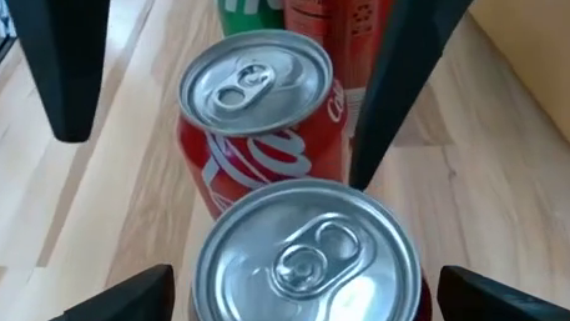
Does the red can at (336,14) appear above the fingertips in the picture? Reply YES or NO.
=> YES.
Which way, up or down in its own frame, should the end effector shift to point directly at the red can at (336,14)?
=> Up.
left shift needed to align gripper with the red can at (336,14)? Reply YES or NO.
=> NO.
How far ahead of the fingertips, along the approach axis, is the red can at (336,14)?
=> 0.128 m.
